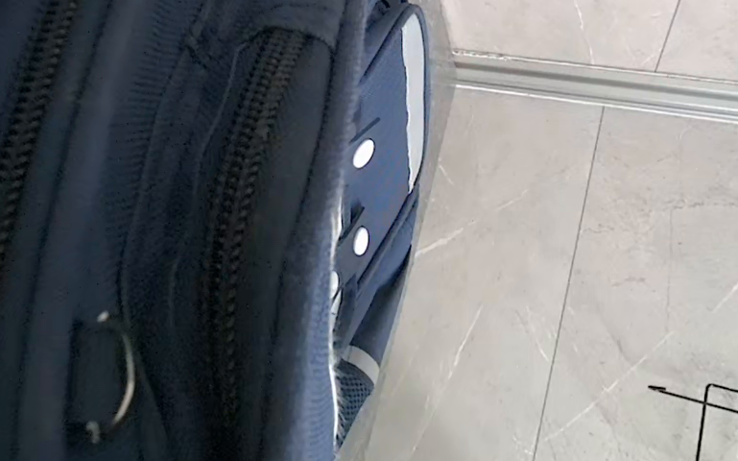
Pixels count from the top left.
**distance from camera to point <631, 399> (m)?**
0.770

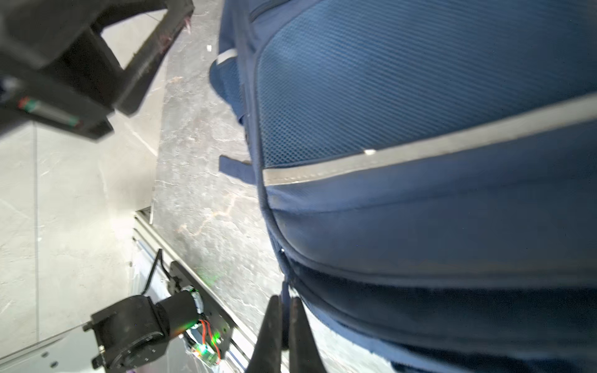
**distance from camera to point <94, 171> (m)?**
0.465

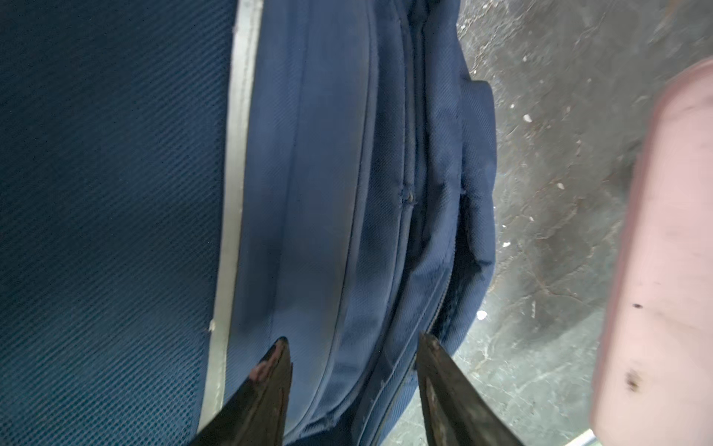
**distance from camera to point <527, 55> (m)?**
0.173

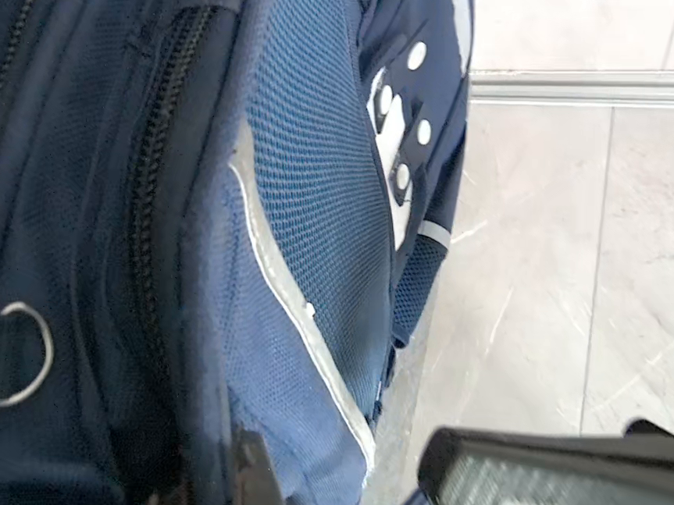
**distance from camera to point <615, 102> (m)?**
0.811

